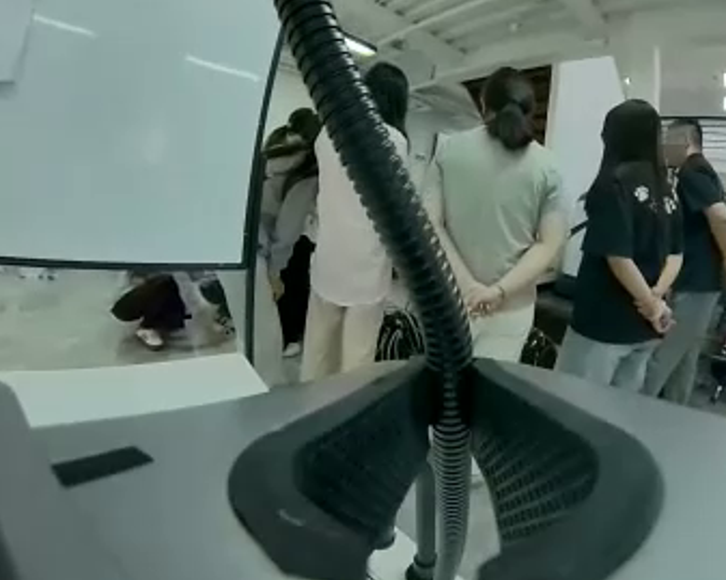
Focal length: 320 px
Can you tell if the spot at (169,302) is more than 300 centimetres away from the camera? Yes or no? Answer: No
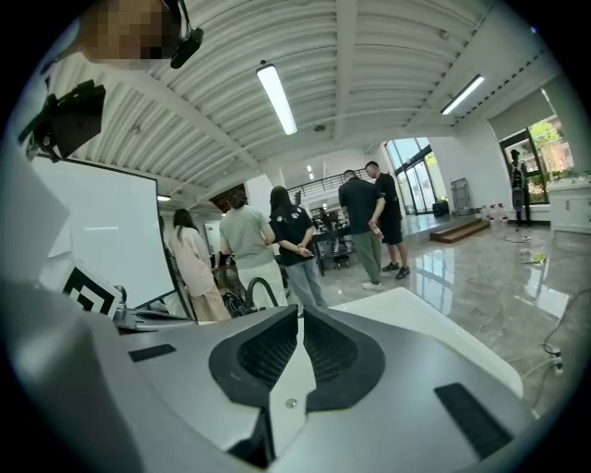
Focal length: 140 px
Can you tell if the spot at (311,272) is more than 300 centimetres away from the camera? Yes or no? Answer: No
